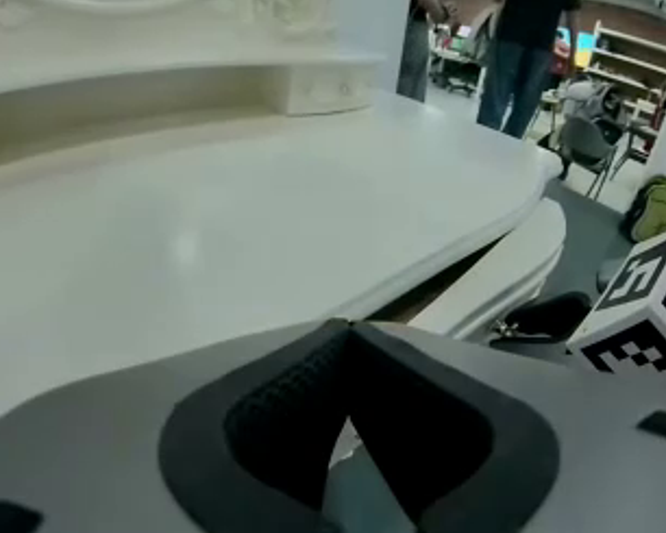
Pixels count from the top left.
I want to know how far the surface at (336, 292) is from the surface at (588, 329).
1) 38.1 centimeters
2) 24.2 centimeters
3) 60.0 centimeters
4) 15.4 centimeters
4
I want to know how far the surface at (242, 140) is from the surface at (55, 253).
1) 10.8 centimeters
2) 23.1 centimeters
2
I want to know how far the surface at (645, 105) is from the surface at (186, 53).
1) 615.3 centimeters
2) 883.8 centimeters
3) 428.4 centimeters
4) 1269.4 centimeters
1
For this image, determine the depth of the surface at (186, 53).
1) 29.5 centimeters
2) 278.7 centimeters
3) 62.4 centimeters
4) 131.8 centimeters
1
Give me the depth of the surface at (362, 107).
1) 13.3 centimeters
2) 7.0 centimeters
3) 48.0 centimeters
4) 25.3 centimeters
3
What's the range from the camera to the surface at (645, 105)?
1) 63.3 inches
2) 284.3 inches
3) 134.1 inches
3
